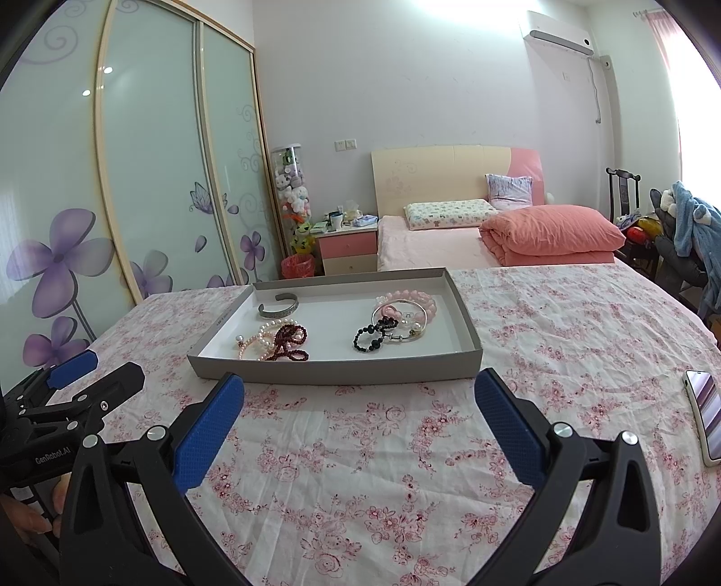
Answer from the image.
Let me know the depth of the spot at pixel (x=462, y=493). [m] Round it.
~0.15 m.
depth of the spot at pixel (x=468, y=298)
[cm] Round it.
~39 cm.
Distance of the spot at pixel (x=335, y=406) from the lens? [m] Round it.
~0.25 m.
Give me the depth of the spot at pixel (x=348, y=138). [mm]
~2029 mm.
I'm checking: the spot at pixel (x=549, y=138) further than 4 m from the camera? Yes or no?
No.
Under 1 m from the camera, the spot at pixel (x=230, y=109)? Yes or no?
No.
